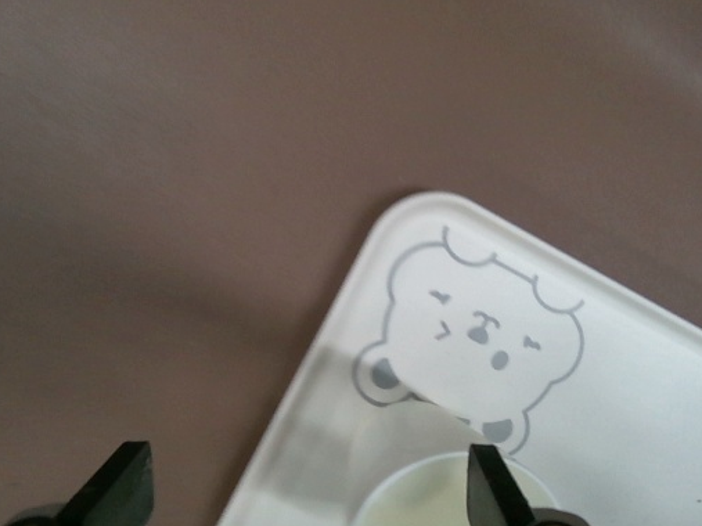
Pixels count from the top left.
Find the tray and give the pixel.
[672, 389]
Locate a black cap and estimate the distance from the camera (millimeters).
no black cap in view
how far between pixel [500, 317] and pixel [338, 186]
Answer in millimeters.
99 millimeters
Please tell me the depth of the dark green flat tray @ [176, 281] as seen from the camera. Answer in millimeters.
dark green flat tray not found
